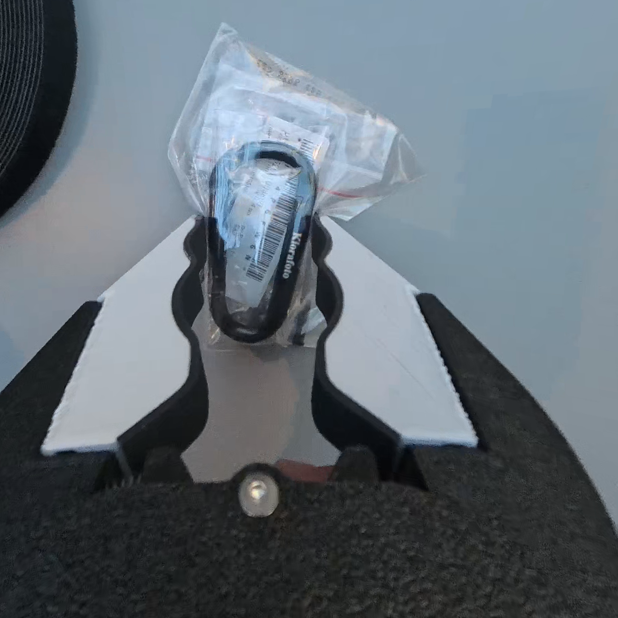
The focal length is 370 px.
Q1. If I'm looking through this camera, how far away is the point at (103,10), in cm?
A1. ~12.0 cm

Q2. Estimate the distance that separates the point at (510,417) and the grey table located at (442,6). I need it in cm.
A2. ~14.6 cm

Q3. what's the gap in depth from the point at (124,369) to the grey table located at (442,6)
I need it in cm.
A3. ~6.0 cm

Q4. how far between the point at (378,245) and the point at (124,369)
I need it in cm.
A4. ~11.7 cm

